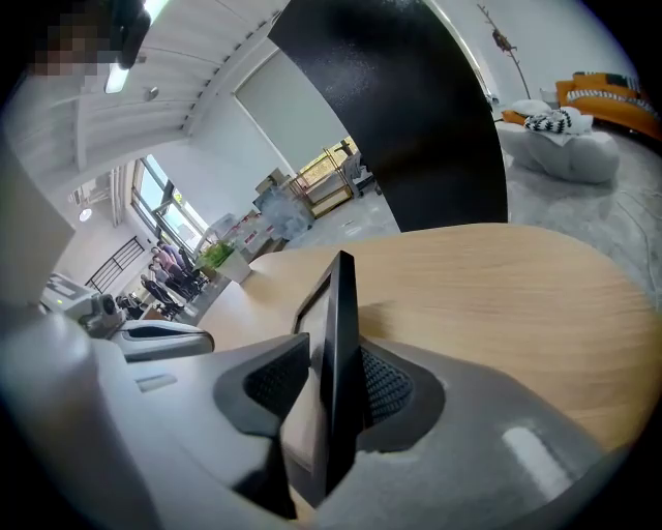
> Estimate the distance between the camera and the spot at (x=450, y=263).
It's 0.13 meters away.
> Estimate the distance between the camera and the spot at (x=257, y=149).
It's 2.00 meters away.
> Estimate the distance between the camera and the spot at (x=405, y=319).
It's 0.13 meters away.
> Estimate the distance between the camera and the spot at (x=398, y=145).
It's 0.33 meters away.
